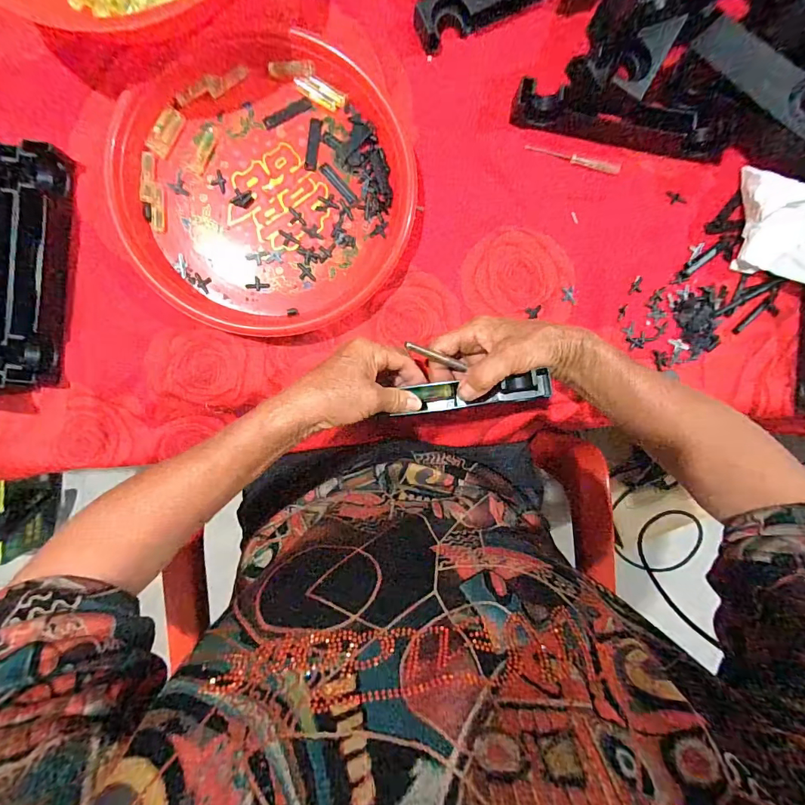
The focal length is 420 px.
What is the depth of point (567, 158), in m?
0.392
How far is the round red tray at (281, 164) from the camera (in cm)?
36.7
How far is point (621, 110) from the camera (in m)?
0.361
